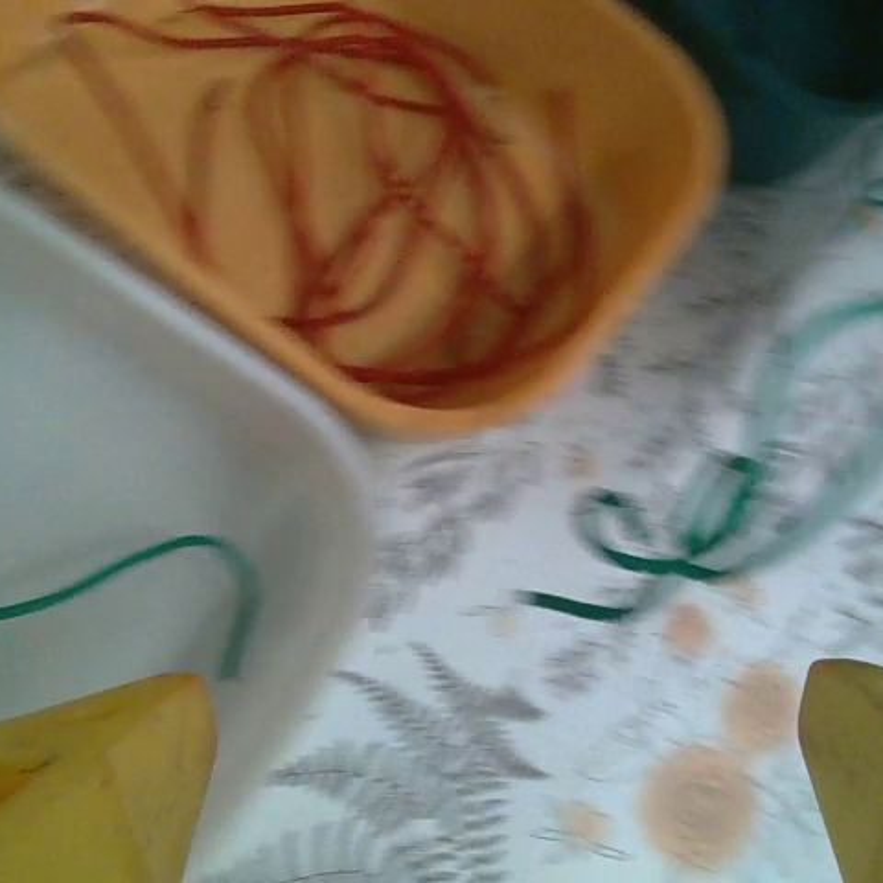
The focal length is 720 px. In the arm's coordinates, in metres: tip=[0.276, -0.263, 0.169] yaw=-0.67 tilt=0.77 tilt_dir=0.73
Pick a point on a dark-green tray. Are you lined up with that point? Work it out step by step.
Dark-green tray: at (819, 56)
Going straight down, the gripper lands at: (430, 681)
Offset right in the image ≈ 0.175 m
Offset up in the image ≈ 0.272 m
Image right, in the arm's axes = (cos(yaw), sin(yaw)) = (cos(-0.67), sin(-0.67)) = (0.784, -0.621)
Image up, in the arm's axes = (-sin(yaw), cos(yaw)) = (0.621, 0.784)
Move = offset right · image right + offset up · image up = 0.175 · (0.784, -0.621) + 0.272 · (0.621, 0.784) = (0.306, 0.105) m
Goal = tip + move = (0.276, -0.263) + (0.306, 0.105) = (0.582, -0.158) m
Length of the move = √(0.306² + 0.105²) = 0.324 m
Lined up (within 0.02 m)? 0.324 ≥ 0.02, so no
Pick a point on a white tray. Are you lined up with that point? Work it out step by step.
White tray: at (63, 425)
Going straight down, the gripper lands at: (430, 681)
Offset right in the image ≈ -0.122 m
Offset up in the image ≈ 0.080 m
Image right, in the arm's axes = (cos(yaw), sin(yaw)) = (cos(-0.67), sin(-0.67)) = (0.784, -0.621)
Image up, in the arm's axes = (-sin(yaw), cos(yaw)) = (0.621, 0.784)
Move = offset right · image right + offset up · image up = -0.122 · (0.784, -0.621) + 0.080 · (0.621, 0.784) = (-0.046, 0.138) m
Goal = tip + move = (0.276, -0.263) + (-0.046, 0.138) = (0.230, -0.125) m
Length of the move = √((-0.046)² + 0.138²) = 0.145 m
Lined up (within 0.02 m)? 0.145 ≥ 0.02, so no
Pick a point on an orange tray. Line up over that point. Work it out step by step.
Orange tray: at (652, 131)
Going straight down, the gripper lands at: (430, 681)
Offset right in the image ≈ 0.072 m
Offset up in the image ≈ 0.183 m
Image right, in the arm's axes = (cos(yaw), sin(yaw)) = (cos(-0.67), sin(-0.67)) = (0.784, -0.621)
Image up, in the arm's axes = (-sin(yaw), cos(yaw)) = (0.621, 0.784)
Move = offset right · image right + offset up · image up = 0.072 · (0.784, -0.621) + 0.183 · (0.621, 0.784) = (0.170, 0.099) m
Goal = tip + move = (0.276, -0.263) + (0.170, 0.099) = (0.446, -0.164) m
Length of the move = √(0.170² + 0.099²) = 0.197 m
Lined up before moving (within 0.02 m)? 0.197 ≥ 0.02, so no
